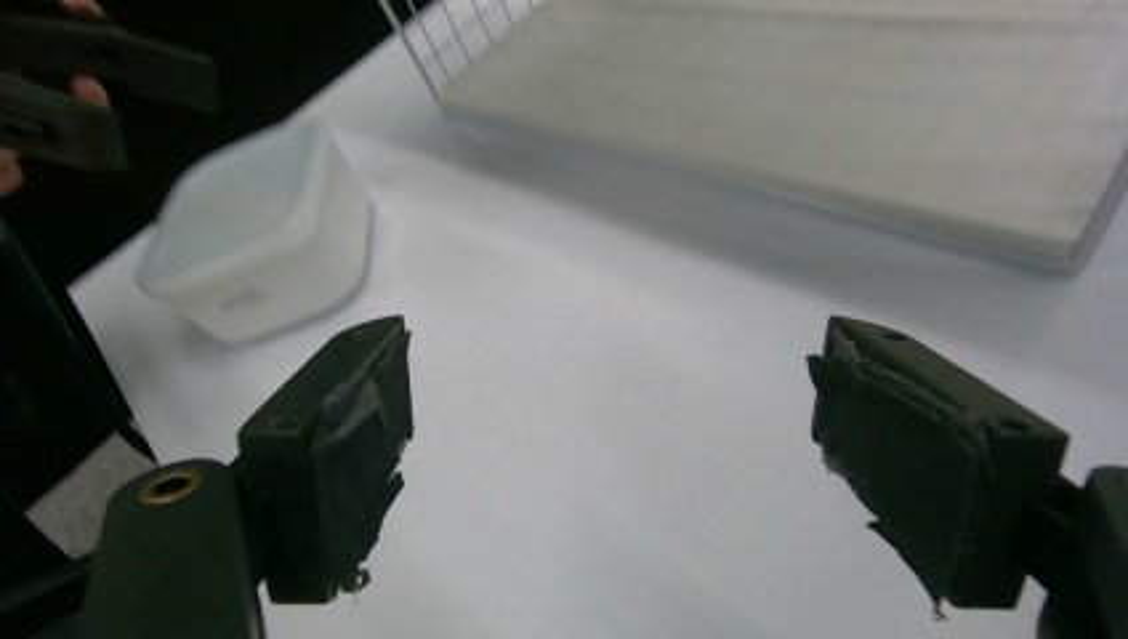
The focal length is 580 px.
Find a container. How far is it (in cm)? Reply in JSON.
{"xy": [259, 246], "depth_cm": 29.5}
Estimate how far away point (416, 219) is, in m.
0.369
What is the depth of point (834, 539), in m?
0.187
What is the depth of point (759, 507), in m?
0.200
